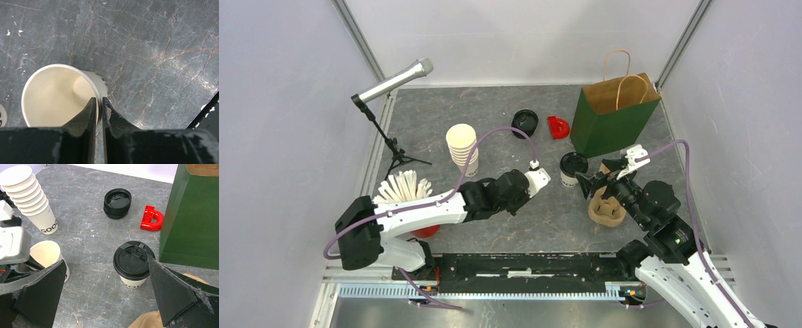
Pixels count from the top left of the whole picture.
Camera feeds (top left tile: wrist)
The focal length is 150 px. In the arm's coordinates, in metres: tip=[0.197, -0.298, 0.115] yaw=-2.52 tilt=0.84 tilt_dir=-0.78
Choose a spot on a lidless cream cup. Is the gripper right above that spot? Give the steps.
Lidless cream cup: pixel (56, 96)
Going straight down, the gripper lands at: (98, 100)
Error right in the image ≈ -0.061 m
Error up in the image ≈ -0.002 m
Image right, in the arm's axes = (cos(yaw), sin(yaw)) = (cos(-2.52), sin(-2.52)) = (-0.813, -0.582)
Image up, in the arm's axes = (-sin(yaw), cos(yaw)) = (0.582, -0.813)
Move = error right * image right + error up * image up = -0.061 * (-0.813, -0.582) + (-0.002) * (0.582, -0.813) = (0.048, 0.037) m
Goal = tip + move = (0.197, -0.298) + (0.048, 0.037) = (0.245, -0.261) m
Distance to move = sqrt(0.048^2 + 0.037^2) = 0.061 m
Lined up (within 0.02 m)? 0.061 >= 0.02, so no
